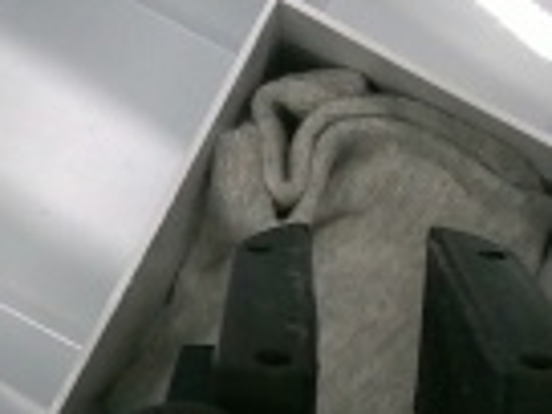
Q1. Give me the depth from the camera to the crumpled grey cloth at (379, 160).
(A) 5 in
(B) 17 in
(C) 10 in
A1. A

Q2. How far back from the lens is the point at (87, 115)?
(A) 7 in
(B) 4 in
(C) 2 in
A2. A

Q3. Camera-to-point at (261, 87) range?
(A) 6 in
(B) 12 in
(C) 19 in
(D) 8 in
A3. A

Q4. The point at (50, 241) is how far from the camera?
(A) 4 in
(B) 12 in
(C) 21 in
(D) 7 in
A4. D

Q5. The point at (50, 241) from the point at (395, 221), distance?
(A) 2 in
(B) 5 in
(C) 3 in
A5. C

